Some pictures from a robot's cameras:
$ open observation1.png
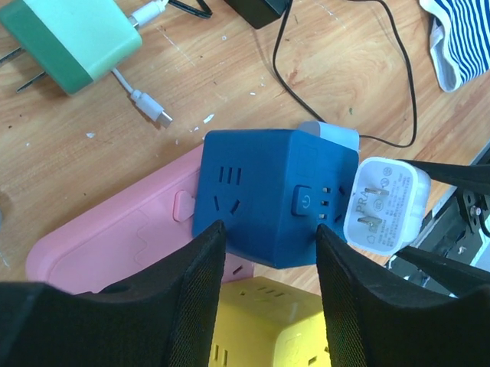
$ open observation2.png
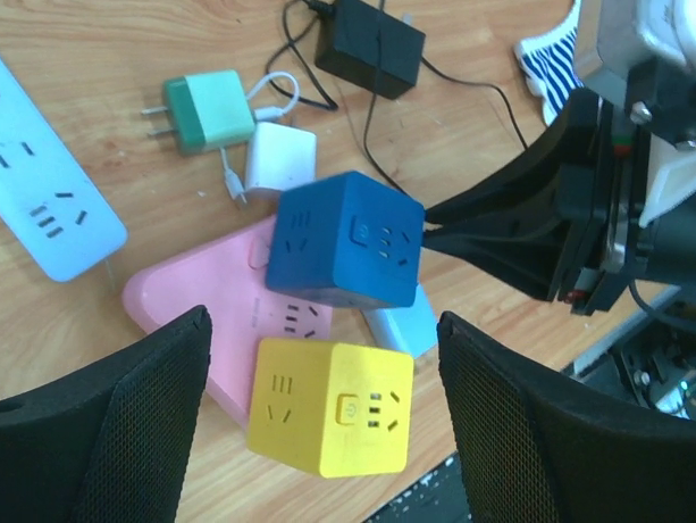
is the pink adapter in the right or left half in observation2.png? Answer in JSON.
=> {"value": "left"}
